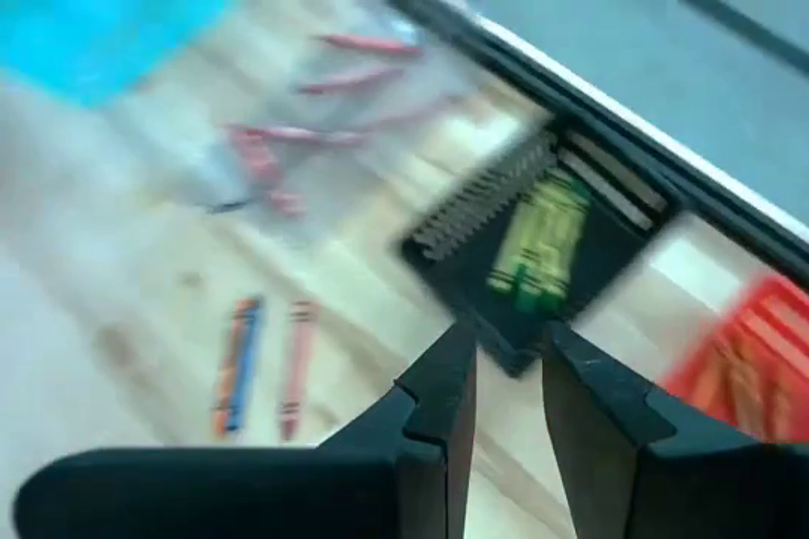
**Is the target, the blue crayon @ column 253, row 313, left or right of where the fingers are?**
Left.

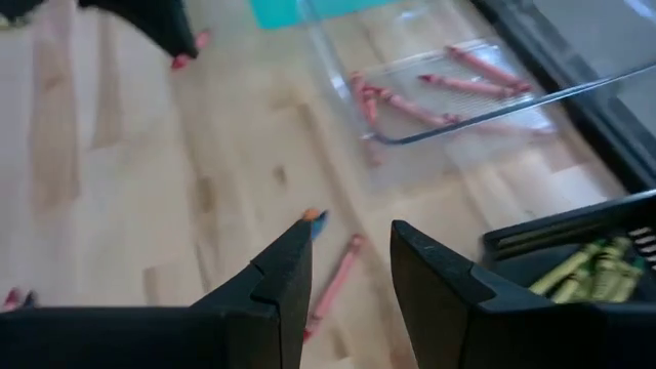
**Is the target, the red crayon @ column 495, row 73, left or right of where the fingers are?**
Right.

